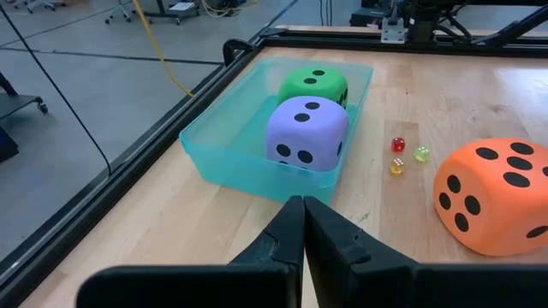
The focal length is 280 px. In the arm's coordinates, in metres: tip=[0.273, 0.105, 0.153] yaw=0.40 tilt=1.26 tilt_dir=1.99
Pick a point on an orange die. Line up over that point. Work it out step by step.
Orange die: at (496, 196)
Spot straight below the gripper: below the picture
Error right in the picture ≈ 0.156 m
Error up in the picture ≈ 0.076 m
Picture right, in the arm's axes = (cos(yaw), sin(yaw)) = (cos(0.40), sin(0.40)) = (0.921, 0.389)
Picture up, in the arm's axes = (-sin(yaw), cos(yaw)) = (-0.389, 0.921)
Move = error right * picture right + error up * picture up = 0.156 * (0.921, 0.389) + 0.076 * (-0.389, 0.921) = (0.114, 0.131) m
Target = tip + move = (0.273, 0.105) + (0.114, 0.131) = (0.387, 0.236) m
Length of the move = sqrt(0.114^2 + 0.131^2) = 0.174 m
Lined up to begin with (within 0.02 m)? 0.174 >= 0.02, so no
